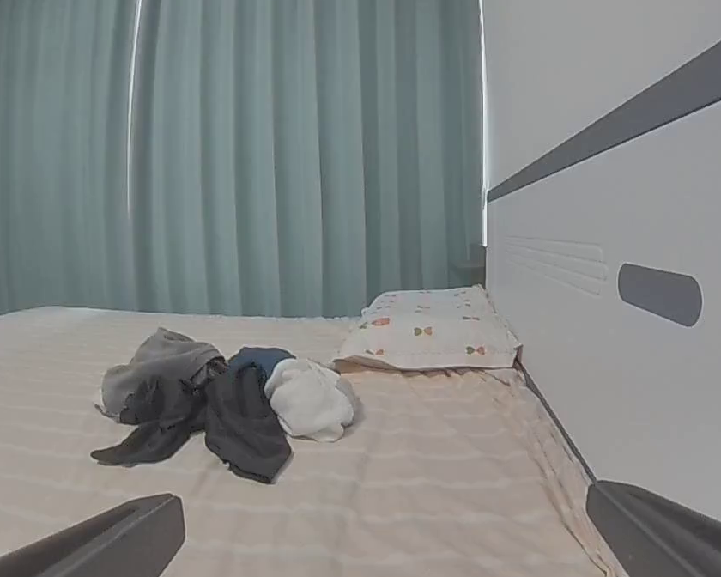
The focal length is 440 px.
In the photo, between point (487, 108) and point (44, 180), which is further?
point (44, 180)

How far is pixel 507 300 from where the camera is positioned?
1.111 m

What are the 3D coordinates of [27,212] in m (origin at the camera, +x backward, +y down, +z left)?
(-2.189, -0.424, 1.922)

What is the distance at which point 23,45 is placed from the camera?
2076 mm

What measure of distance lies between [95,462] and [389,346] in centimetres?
64.1

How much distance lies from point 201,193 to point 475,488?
188.0 cm

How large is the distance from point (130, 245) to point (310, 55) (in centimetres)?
127.2

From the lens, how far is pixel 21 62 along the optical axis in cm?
209.0

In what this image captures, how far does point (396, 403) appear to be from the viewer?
2.684ft

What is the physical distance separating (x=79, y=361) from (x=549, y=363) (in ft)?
3.695

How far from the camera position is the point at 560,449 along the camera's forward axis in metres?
0.572

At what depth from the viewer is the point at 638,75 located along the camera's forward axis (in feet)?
1.206

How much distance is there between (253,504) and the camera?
1.651 feet

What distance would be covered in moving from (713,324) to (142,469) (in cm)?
68.3

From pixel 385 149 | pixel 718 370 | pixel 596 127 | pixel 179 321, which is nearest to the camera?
pixel 718 370

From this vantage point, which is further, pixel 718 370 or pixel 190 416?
pixel 190 416

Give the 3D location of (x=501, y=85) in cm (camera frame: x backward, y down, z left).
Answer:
(-129.1, -64.2, -44.7)

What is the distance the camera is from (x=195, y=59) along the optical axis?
6.354ft

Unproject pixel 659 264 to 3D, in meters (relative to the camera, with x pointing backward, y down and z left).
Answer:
(-0.340, -0.019, -0.260)

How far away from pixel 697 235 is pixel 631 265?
0.120 meters

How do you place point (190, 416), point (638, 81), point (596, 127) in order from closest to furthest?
point (638, 81) → point (596, 127) → point (190, 416)

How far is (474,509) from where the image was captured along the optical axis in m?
0.485

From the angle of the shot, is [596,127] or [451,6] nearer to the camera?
[596,127]
